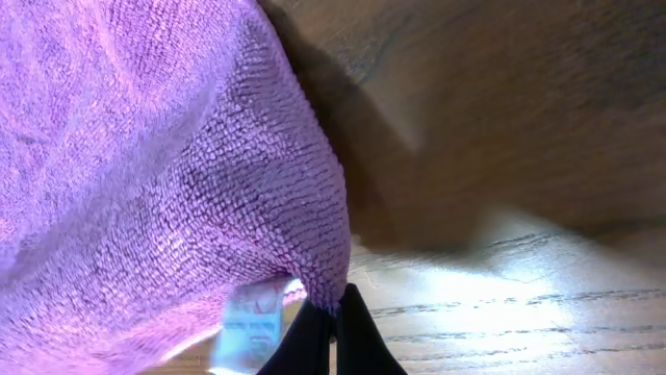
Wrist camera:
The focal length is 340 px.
the surface at (460, 291) distance from lens: 97 millimeters
the surface at (547, 26) depth estimate: 69 millimeters
the surface at (289, 52) range from camera: 96 millimeters
the surface at (40, 54) depth value: 136 millimeters
the surface at (23, 169) depth from viewpoint: 164 millimeters
the surface at (649, 292) distance from viewpoint: 77 millimeters
